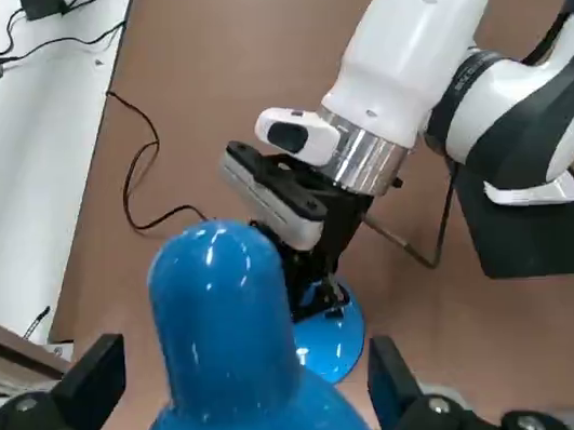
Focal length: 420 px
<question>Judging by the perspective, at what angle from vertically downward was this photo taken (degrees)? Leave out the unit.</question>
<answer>33</answer>
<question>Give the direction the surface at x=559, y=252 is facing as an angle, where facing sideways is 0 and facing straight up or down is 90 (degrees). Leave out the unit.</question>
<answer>89</answer>
